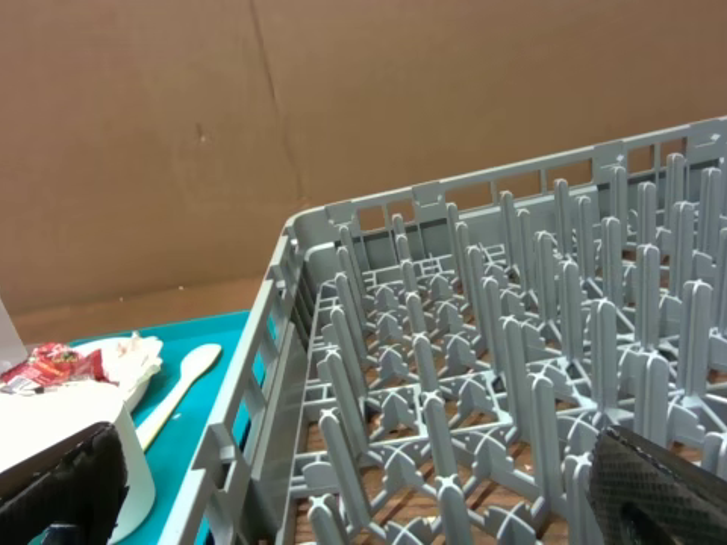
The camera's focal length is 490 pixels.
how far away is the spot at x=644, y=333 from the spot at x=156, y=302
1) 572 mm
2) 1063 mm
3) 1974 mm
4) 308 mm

1)

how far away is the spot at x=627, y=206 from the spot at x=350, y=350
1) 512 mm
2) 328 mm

2)

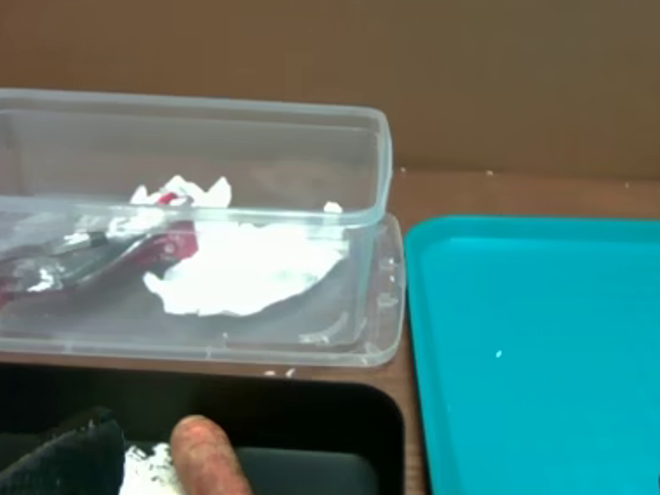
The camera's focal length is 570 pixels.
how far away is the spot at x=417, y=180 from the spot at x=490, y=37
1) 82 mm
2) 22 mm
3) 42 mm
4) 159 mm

4)

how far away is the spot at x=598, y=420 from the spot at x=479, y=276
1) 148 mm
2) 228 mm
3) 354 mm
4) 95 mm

1)

